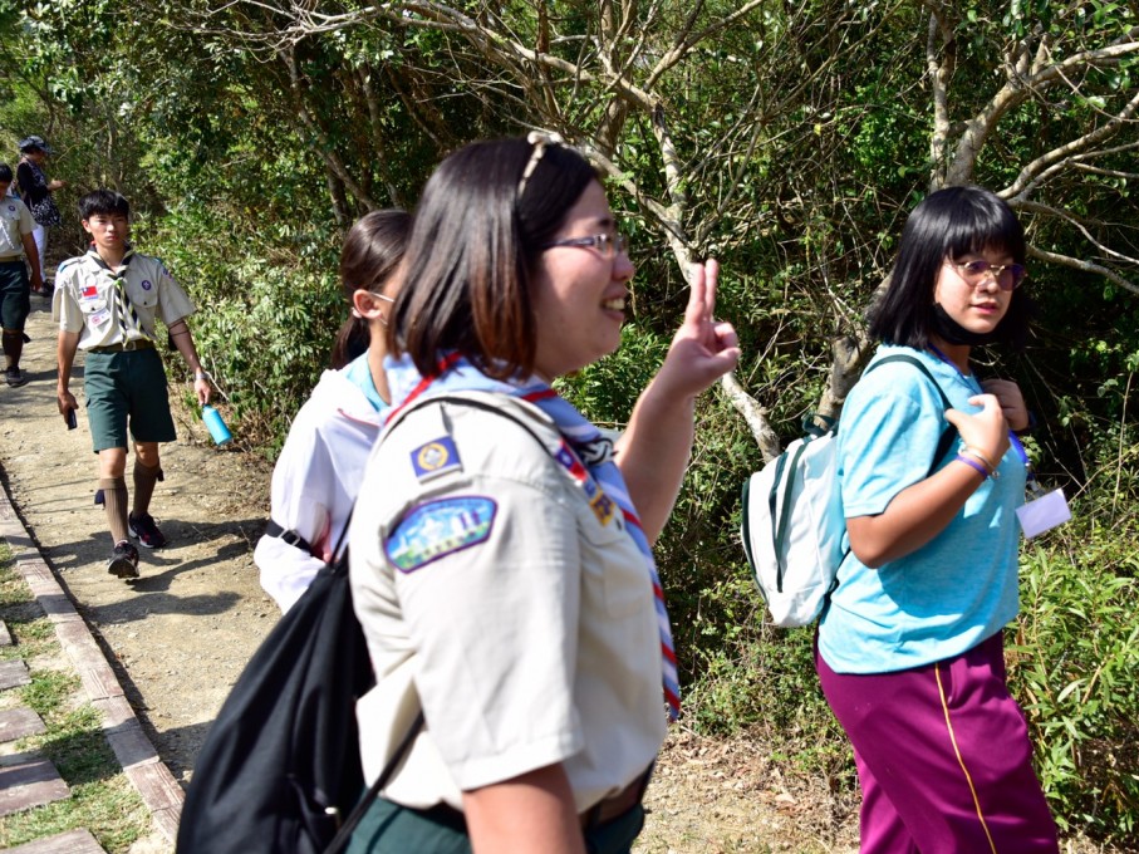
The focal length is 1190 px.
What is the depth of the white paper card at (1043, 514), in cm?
260.7
